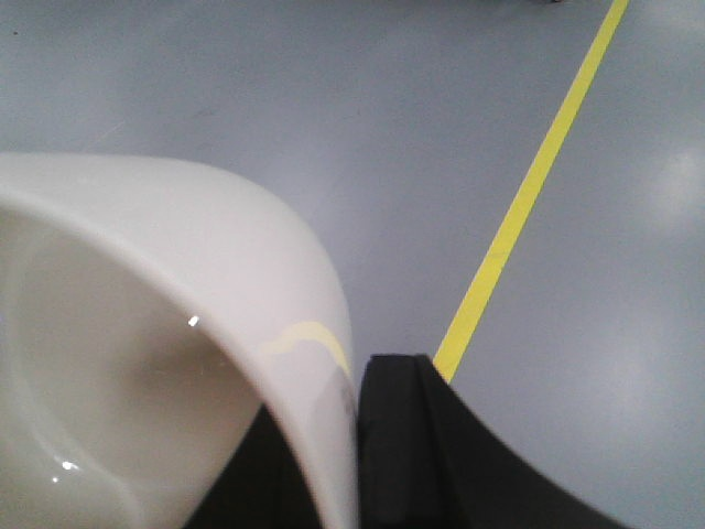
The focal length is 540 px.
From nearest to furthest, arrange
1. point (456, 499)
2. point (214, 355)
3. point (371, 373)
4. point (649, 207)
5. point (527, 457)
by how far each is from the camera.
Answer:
point (456, 499)
point (371, 373)
point (214, 355)
point (527, 457)
point (649, 207)

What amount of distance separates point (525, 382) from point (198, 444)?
3.835 feet

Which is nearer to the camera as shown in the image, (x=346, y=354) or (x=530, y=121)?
(x=346, y=354)

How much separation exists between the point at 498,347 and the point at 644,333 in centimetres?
35.6

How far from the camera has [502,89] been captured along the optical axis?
5.854 ft

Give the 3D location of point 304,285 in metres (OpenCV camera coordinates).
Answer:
(-0.010, 0.008, 0.114)

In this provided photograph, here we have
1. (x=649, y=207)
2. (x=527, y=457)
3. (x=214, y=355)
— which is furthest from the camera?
(x=649, y=207)

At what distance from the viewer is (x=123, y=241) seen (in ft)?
0.26

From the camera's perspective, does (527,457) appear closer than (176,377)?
No

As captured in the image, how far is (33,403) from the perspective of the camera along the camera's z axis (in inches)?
6.07

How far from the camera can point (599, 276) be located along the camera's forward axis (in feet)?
4.53

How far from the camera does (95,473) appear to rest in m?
0.16

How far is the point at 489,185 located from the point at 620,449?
29.23 inches

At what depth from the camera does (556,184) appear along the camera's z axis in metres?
1.55

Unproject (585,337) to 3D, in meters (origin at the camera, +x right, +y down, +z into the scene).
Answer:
(0.547, 0.217, 1.281)

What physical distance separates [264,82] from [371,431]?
5.809ft

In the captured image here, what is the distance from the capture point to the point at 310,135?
161.8cm

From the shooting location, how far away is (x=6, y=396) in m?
0.16

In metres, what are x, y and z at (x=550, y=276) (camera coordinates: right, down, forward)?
(0.505, 0.078, 1.389)

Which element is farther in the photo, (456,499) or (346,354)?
(346,354)

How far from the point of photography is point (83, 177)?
0.311ft

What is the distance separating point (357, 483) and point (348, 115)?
164.7cm

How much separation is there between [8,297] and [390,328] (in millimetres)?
1160
